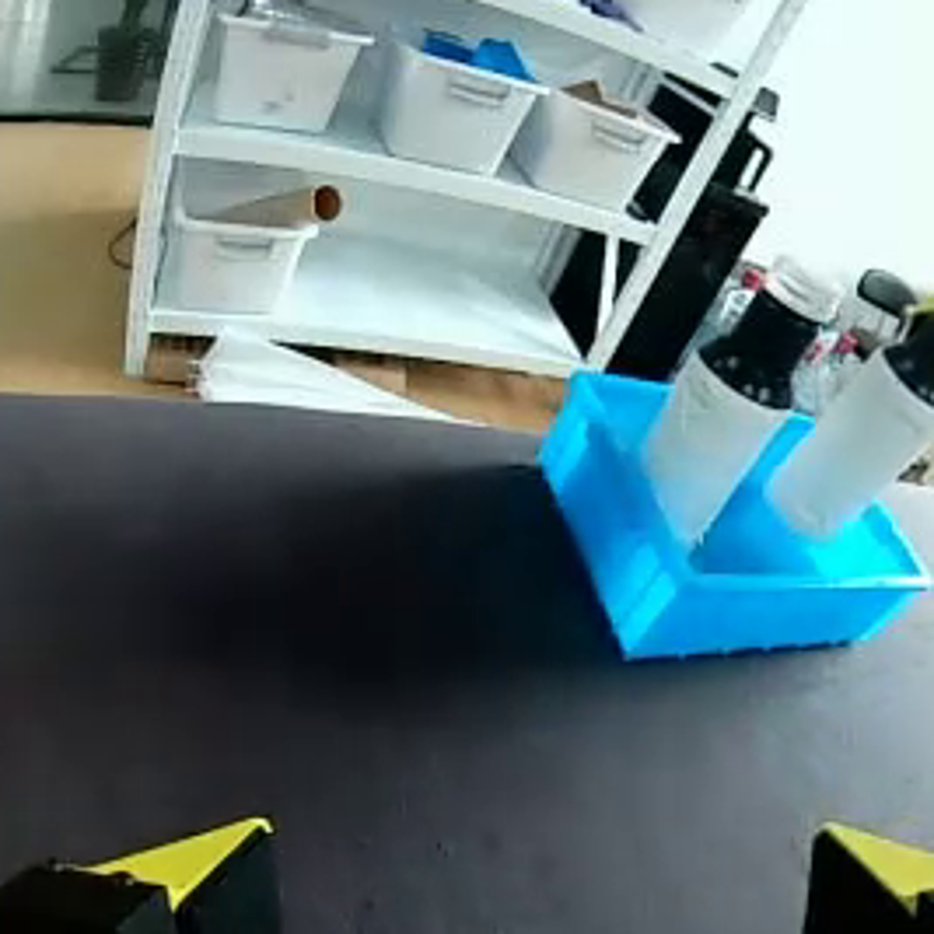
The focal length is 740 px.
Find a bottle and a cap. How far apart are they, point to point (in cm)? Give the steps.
Bottle: at (729, 407), depth ≈ 37.2 cm
Cap: at (792, 285), depth ≈ 34.2 cm
Offset across the image ≈ 6.7 cm
Depth offset = 37.2 - 34.2 = 3.0 cm
Straight-line distance = √(offset across the image² + depth offset²) = √(6.7² + 3.0²) = 7.3 cm
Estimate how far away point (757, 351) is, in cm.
36.3
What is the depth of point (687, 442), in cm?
39.4
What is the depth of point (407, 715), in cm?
31.8
